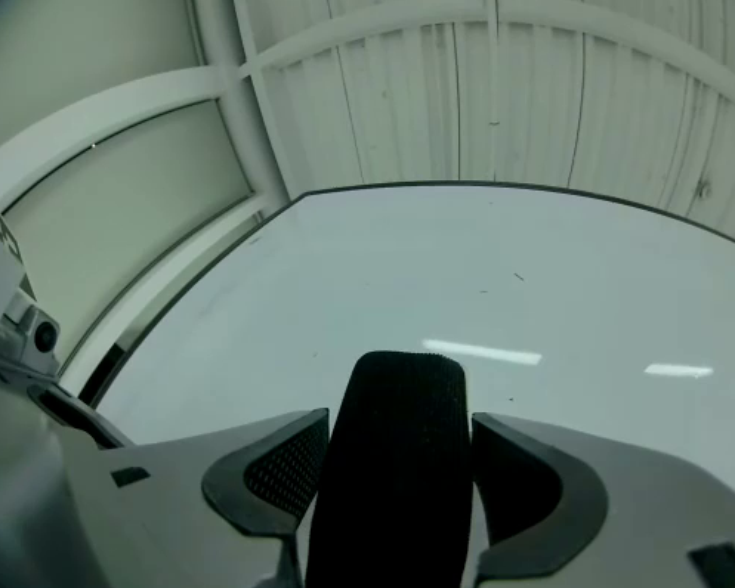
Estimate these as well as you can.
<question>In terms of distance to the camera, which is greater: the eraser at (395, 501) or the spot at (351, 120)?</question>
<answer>The spot at (351, 120).</answer>
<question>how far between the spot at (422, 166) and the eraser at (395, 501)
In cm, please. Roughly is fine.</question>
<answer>148 centimetres.</answer>
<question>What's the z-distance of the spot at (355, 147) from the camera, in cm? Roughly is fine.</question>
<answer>130 centimetres.</answer>
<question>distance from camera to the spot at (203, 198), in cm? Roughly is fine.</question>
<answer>112 centimetres.</answer>
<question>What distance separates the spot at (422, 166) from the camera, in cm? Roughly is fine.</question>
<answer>123 centimetres.</answer>
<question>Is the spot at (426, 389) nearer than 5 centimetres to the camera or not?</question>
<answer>Nope.</answer>
